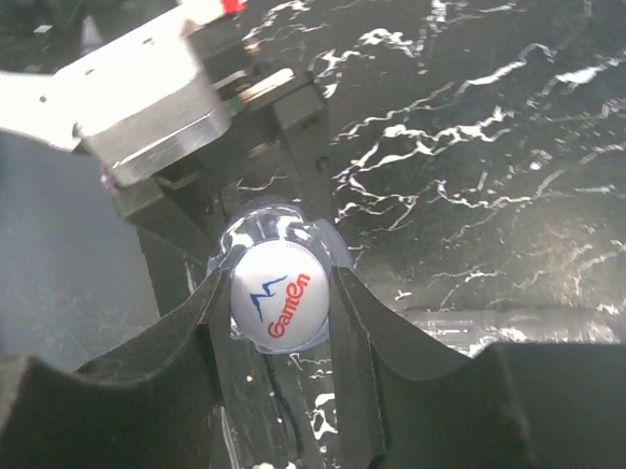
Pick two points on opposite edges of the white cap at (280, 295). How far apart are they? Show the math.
True size ≈ 3.5 cm
Opposite edges: (280, 240), (280, 350)
Size in pixels = 350 − 240 = 110 px
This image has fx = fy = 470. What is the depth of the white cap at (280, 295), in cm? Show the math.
Depth = focal length × true size ÷ size in pixels = 470 × 3.5 ÷ 110 = 15.0 cm
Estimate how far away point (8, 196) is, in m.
0.712
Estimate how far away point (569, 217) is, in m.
0.389
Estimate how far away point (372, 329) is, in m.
0.090
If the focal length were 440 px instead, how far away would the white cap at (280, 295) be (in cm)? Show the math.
Depth = focal length × true size ÷ size in pixels = 440 × 3.5 ÷ 110 = 14.0 cm
